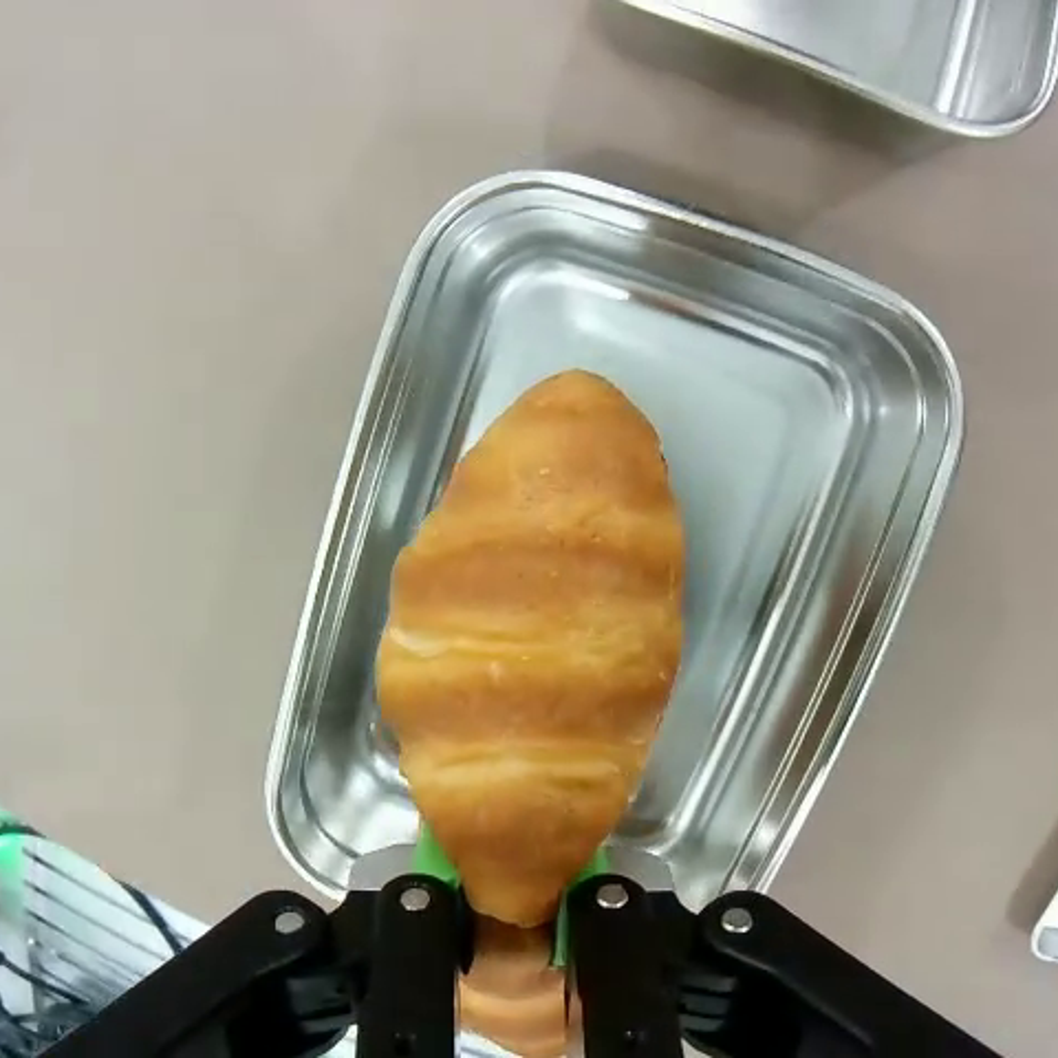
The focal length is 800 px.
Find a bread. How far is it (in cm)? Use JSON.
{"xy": [530, 644], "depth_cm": 11.1}
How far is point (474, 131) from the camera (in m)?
0.20
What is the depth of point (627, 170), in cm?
20.1
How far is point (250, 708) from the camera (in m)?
0.25
